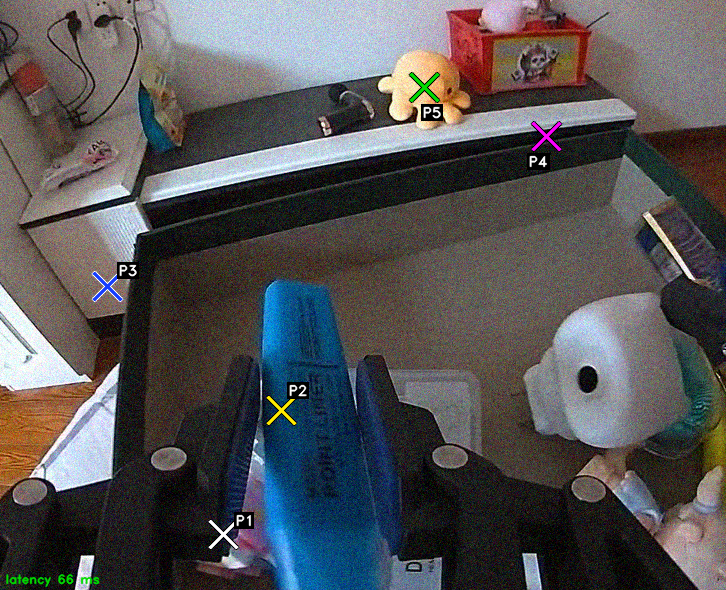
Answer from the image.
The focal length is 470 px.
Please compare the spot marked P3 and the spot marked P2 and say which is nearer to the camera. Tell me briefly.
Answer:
The spot marked P2, by the look of it.
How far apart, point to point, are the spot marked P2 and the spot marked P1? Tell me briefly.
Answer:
That's roughly 41 millimetres.
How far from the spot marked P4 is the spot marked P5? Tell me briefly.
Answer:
Close to 297 millimetres.
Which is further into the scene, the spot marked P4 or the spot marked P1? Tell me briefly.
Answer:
I think the spot marked P4.
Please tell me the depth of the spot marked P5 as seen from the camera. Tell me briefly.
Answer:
896 millimetres from the camera.
